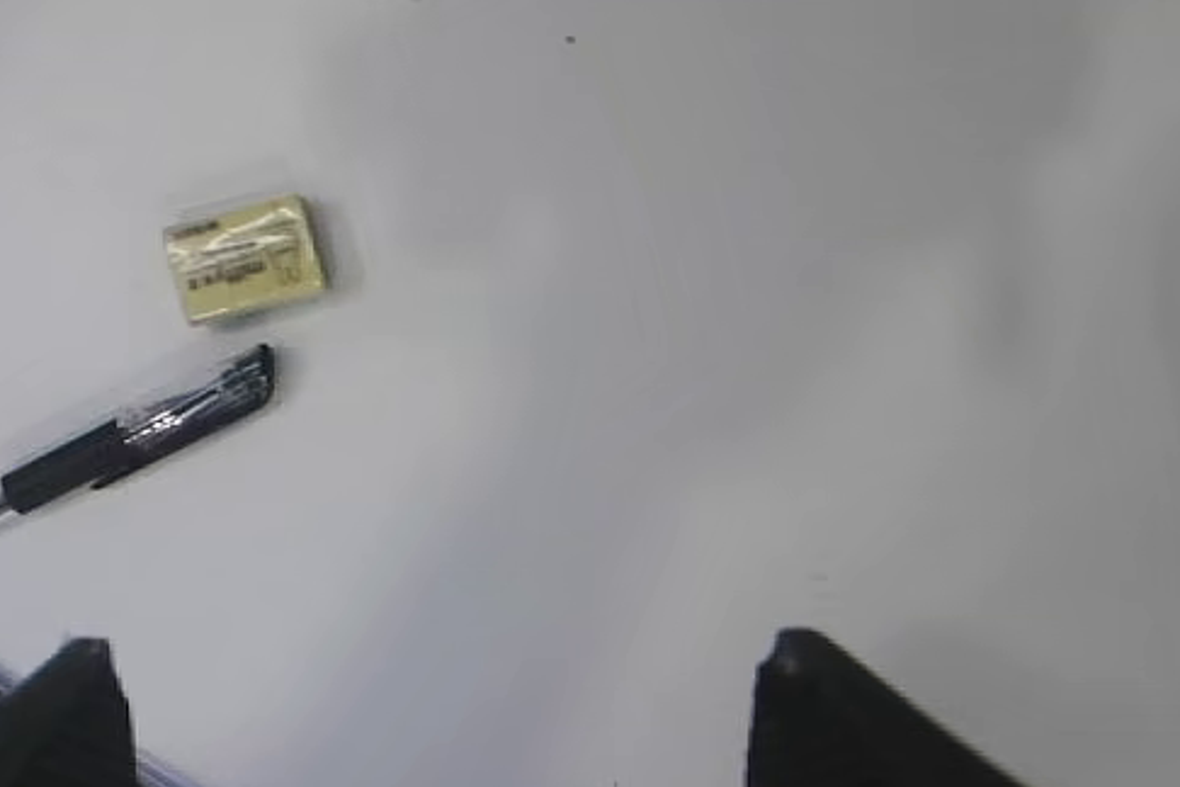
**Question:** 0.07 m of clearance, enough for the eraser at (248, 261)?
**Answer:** Yes.

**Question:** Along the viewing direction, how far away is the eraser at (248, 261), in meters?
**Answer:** 0.263

